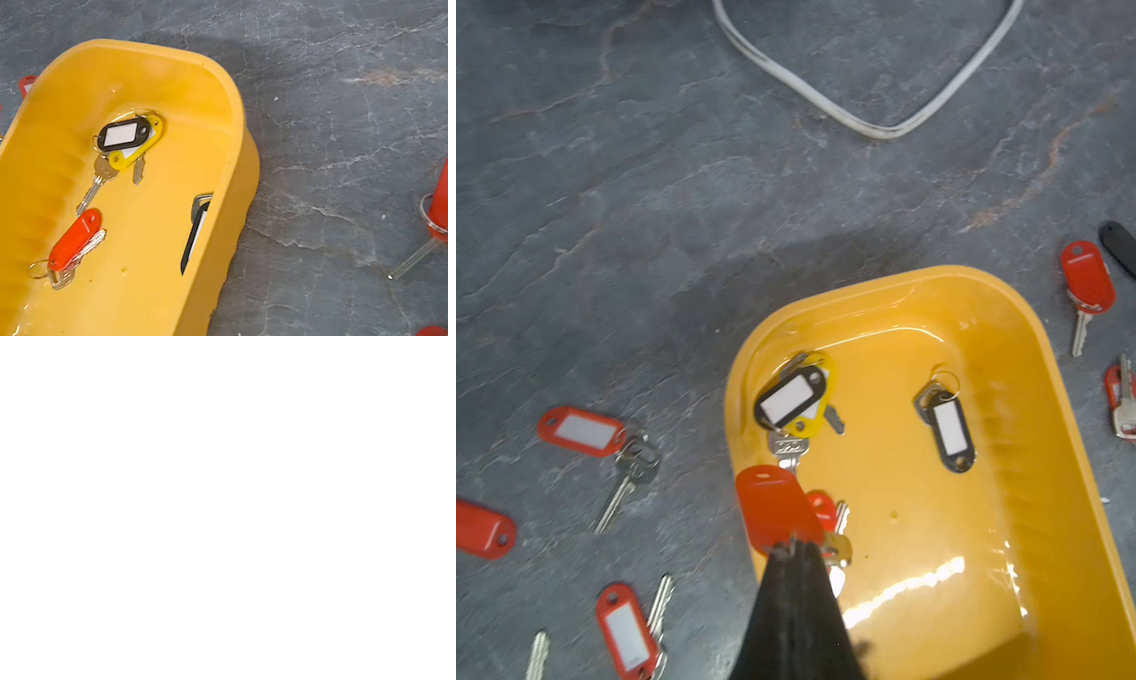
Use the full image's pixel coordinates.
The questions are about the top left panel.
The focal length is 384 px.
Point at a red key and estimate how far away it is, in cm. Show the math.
Position in the image: (75, 239)
Endpoints: (50, 279), (100, 213)
Apparent size = √((100 - 50)² + (279 - 213)²) = 83 px
True size ≈ 5.6 cm
Depth = focal length × true size / apparent size = 384 × 5.6 / 83 = 25.9 cm
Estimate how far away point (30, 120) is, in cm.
25.8
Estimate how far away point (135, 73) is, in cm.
25.9
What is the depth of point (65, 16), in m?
0.38
